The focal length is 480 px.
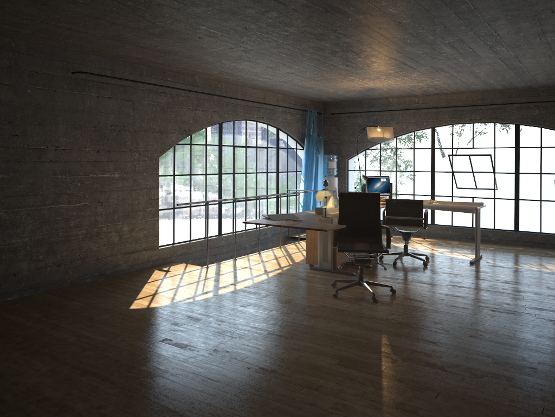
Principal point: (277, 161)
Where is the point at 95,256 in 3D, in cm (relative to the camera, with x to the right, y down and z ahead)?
(-205, 106, 538)

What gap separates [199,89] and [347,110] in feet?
12.0

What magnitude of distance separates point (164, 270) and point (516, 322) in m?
3.88

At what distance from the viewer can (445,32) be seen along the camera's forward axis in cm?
435

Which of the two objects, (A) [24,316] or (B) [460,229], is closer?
(A) [24,316]

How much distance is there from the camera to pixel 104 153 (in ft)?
18.0

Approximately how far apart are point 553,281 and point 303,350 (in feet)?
11.6

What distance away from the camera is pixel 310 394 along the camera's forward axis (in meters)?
2.77

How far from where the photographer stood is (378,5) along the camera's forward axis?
141 inches

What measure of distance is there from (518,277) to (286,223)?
2.97 metres

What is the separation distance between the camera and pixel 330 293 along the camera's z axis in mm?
4873

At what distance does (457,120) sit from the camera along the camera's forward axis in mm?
8252

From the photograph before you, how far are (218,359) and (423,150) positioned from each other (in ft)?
70.6

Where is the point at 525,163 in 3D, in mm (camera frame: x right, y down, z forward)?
(9729, 69, 18769)

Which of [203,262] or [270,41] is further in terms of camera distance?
[203,262]

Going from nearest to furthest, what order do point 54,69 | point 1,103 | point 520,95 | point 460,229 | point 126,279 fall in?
1. point 1,103
2. point 54,69
3. point 126,279
4. point 520,95
5. point 460,229

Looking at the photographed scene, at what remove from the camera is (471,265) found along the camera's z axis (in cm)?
623

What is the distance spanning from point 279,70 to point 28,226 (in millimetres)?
3417

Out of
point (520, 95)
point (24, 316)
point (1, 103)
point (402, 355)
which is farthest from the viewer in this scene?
point (520, 95)

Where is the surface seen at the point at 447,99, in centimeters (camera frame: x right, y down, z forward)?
(297, -109, 834)

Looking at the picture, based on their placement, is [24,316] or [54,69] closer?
[24,316]

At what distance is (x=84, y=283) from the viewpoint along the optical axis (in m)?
5.24

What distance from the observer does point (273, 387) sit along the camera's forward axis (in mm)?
2841
